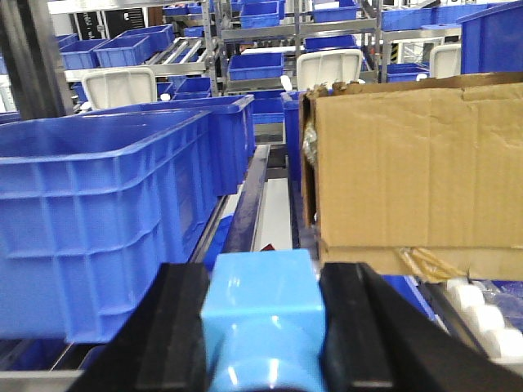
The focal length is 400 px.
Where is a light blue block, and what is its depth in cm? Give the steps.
Pixel: (264, 310)
Edge pixels: (203, 320), (324, 320)
Apparent size = 324 − 203 = 121 px
Physical size ≈ 2.7 cm
Distance = focal length × physical size ÷ apparent size = 400 × 2.7 ÷ 121 = 8.9 cm
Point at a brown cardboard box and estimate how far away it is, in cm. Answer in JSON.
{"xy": [420, 165], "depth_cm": 39.1}
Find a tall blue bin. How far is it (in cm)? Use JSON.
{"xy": [491, 32], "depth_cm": 86.2}
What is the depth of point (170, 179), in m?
0.432
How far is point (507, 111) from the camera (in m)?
0.365
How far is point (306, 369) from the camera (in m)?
0.084
